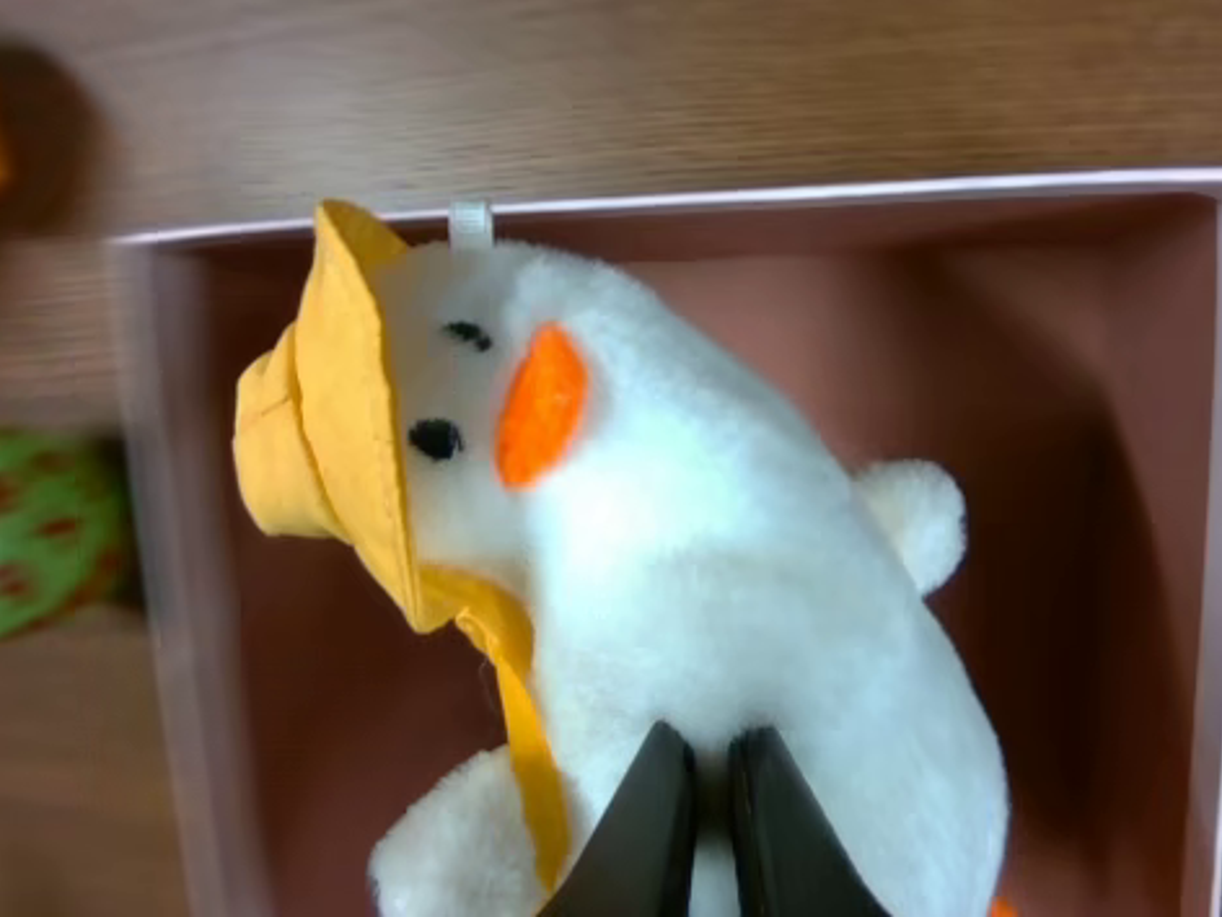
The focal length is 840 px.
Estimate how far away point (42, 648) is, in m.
0.293
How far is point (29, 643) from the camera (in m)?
0.293
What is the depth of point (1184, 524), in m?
0.144
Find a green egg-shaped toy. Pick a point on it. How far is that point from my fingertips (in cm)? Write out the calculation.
Where the fingertips would meet: at (728, 756), depth ~ 9.5 cm
Green egg-shaped toy: at (16, 490), depth ~ 23.0 cm
Forward = object depth - fingertip depth = 23.0 - 9.5 = 13.5 cm
Right of the fingertips ~ -19.8 cm
Down from the fingertips ~ -2.3 cm
Distance = sqrt(forward**2 + right**2 + down**2) = sqrt(13.5**2 + (-19.8)**2 + (-2.3)**2) = 24.1 cm
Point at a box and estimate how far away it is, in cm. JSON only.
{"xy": [1000, 322], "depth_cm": 20.9}
